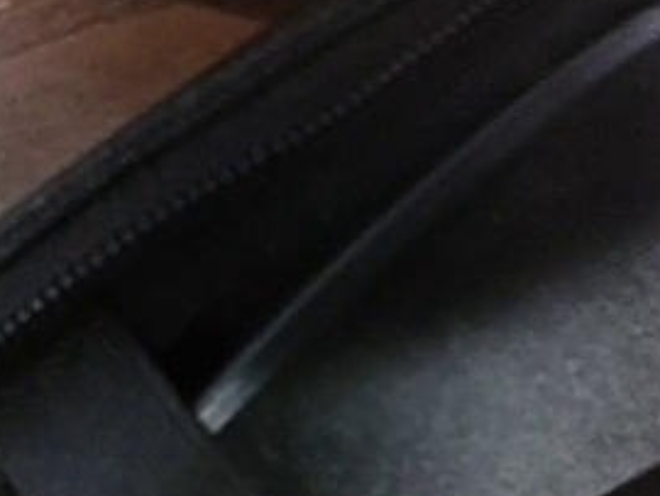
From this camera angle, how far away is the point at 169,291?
10.3cm

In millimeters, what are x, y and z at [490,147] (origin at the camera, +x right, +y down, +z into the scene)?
(22, -14, 110)

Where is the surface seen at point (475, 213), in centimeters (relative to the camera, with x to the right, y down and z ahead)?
(2.0, -0.5, 11.0)

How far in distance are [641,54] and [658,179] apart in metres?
0.019

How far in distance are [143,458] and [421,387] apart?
0.039 meters

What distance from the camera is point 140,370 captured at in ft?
0.302

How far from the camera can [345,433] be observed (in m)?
0.107

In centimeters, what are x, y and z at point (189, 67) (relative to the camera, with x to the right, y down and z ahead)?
(-2.1, -2.7, 11.8)

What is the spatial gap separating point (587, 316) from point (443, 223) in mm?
24

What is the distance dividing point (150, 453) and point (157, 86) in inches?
2.16

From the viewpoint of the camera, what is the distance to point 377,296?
10.8cm

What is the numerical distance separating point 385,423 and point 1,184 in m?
0.065

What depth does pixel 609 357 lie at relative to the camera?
11.1 cm

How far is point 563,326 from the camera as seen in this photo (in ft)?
0.362

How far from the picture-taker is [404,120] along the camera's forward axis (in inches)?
4.29

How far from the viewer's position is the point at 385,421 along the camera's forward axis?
10.7cm

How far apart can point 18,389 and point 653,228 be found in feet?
0.289

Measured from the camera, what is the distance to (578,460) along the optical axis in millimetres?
109
